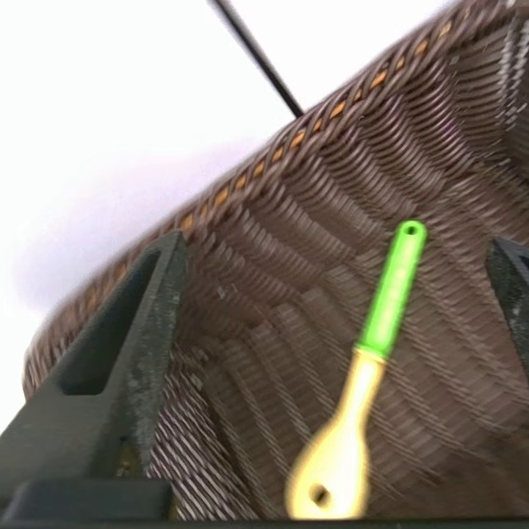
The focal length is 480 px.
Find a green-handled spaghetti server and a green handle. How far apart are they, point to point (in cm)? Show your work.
Green-handled spaghetti server: at (327, 480), depth ≈ 24.1 cm
Green handle: at (379, 333), depth ≈ 26.0 cm
Gap across the image ≈ 7.9 cm
Depth gap = 26.0 - 24.1 = 1.9 cm
Distance = sqrt(gap across the image^2 + depth gap^2) = sqrt(7.9^2 + 1.9^2) = 8.1 cm
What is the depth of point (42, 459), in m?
0.068
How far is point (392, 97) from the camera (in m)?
0.202
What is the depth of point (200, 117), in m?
0.184
